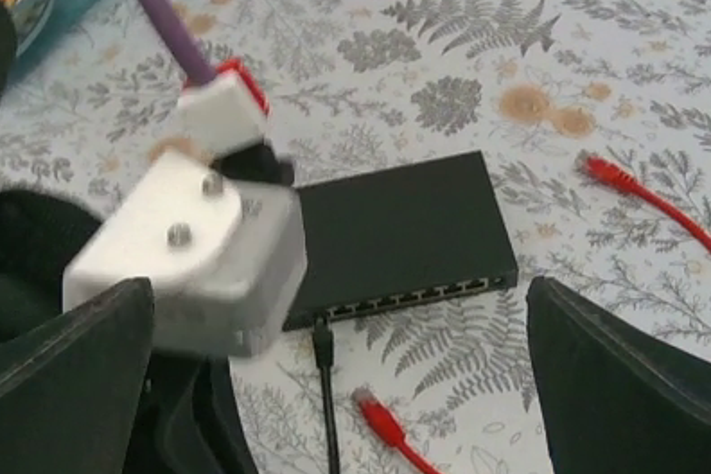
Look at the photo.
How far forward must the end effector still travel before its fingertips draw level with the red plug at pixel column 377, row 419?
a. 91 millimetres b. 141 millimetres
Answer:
a. 91 millimetres
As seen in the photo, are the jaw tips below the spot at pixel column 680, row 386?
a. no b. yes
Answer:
a. no
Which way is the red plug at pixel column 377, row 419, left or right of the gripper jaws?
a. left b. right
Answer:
b. right
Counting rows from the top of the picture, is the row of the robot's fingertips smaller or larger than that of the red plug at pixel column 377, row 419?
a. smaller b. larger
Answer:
a. smaller
